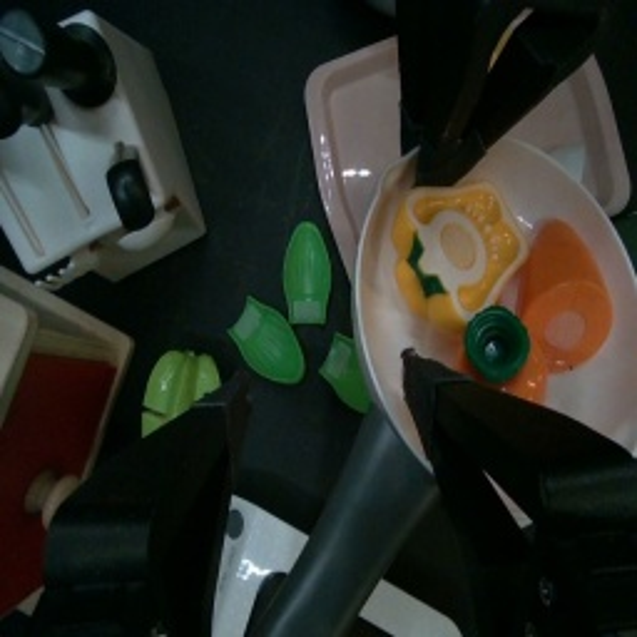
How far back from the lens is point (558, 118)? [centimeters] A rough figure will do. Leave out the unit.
31
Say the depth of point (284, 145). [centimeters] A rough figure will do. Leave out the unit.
30
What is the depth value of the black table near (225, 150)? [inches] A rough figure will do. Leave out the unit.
12
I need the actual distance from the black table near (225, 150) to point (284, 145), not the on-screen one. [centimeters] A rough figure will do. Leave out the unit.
5
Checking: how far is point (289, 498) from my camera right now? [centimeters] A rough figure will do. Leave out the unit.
27
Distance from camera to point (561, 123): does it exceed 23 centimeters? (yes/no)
yes
